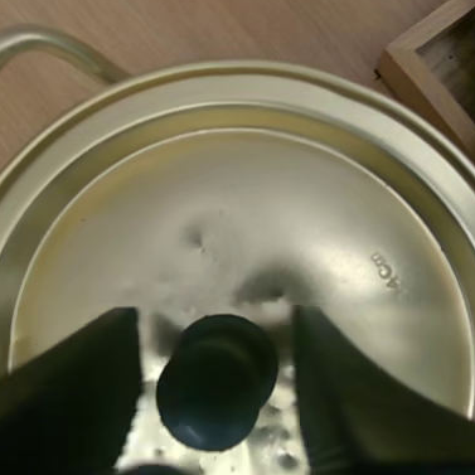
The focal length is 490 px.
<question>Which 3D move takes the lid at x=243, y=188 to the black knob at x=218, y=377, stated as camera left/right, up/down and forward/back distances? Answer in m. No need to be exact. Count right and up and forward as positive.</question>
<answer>+0.00, -0.04, -0.03</answer>
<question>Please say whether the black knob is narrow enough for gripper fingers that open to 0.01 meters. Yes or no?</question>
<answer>no</answer>
